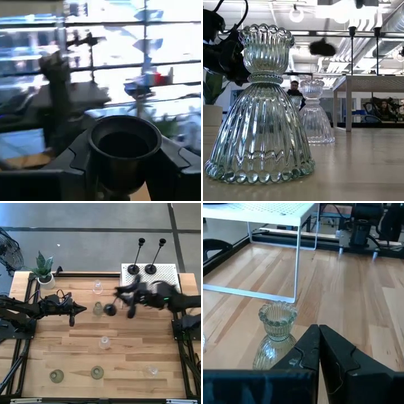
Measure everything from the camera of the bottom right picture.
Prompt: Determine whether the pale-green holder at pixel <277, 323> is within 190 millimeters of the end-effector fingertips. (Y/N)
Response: Y

